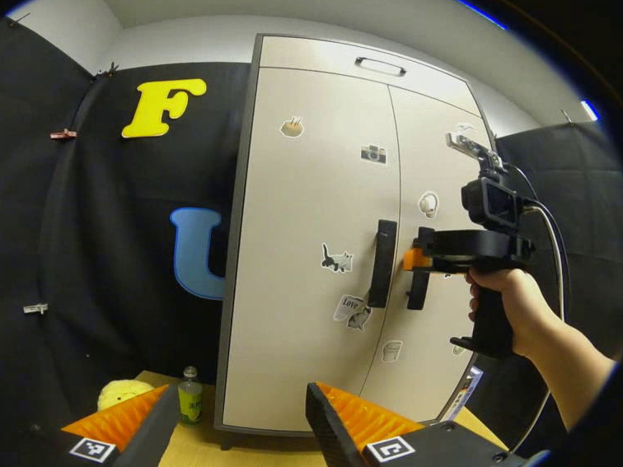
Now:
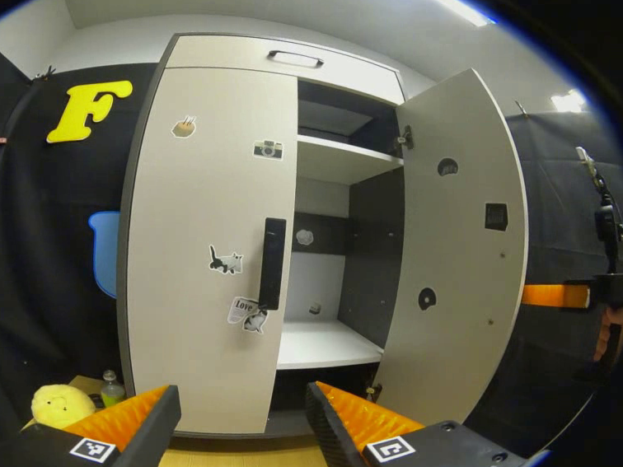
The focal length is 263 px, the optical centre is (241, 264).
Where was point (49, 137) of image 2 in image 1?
[124, 132]
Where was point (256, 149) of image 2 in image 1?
[363, 153]
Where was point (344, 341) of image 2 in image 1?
hidden
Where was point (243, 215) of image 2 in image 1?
[354, 216]
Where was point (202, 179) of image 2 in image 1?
[314, 179]
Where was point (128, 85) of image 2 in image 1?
[201, 83]
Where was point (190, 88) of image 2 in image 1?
[290, 89]
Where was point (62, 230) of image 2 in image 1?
[141, 225]
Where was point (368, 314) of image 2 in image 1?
hidden
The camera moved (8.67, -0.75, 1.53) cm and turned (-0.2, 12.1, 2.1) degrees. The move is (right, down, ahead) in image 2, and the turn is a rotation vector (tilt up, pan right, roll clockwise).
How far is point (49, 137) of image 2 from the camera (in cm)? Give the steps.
In image 1: (124, 132)
Lens distortion: too large to triangulate
Estimated depth ≈ 65.0 cm
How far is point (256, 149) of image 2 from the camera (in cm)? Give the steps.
In image 1: (363, 153)
Lens distortion: too large to triangulate
Estimated depth ≈ 38.8 cm
